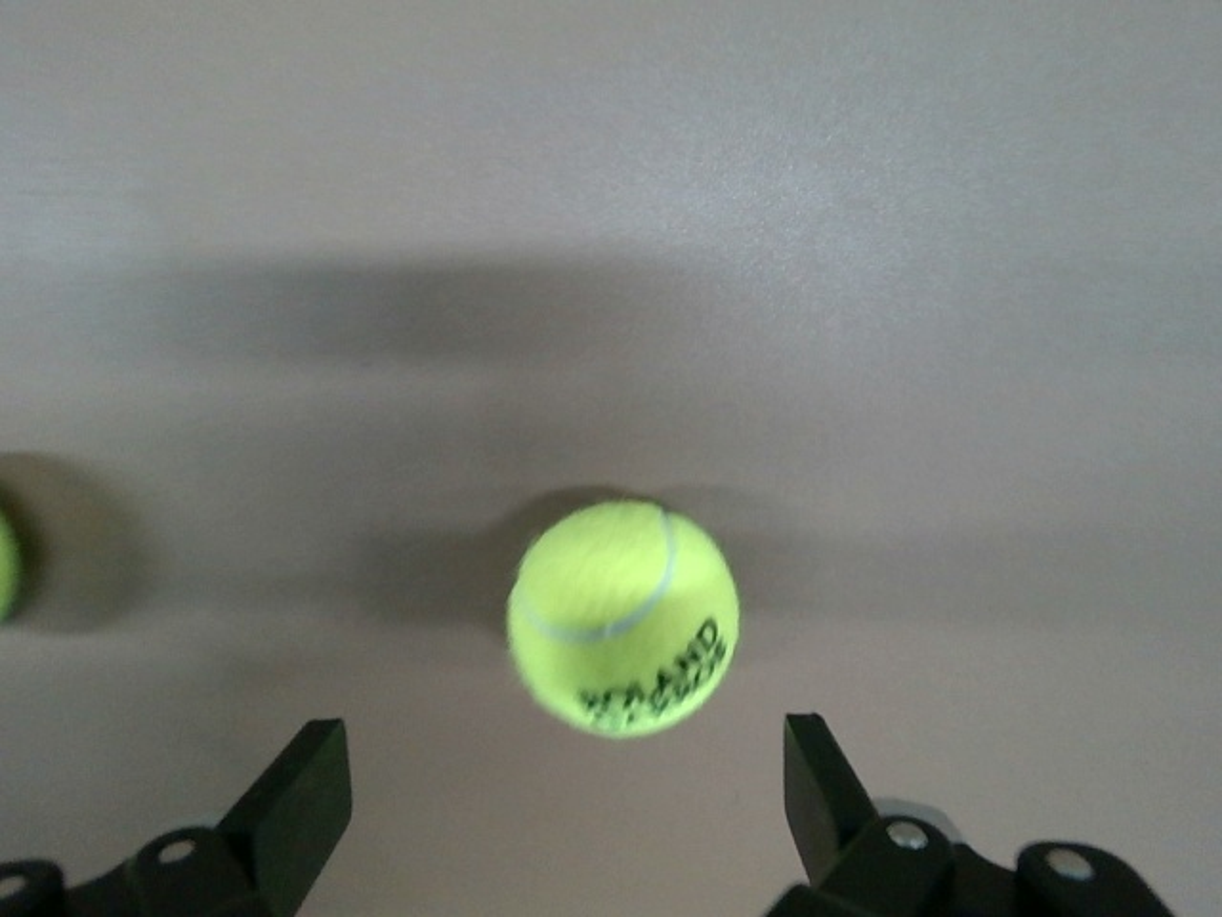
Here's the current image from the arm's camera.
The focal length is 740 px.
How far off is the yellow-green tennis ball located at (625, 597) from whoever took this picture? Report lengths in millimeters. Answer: 191 mm
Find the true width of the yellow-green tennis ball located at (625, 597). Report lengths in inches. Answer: 2.5 in
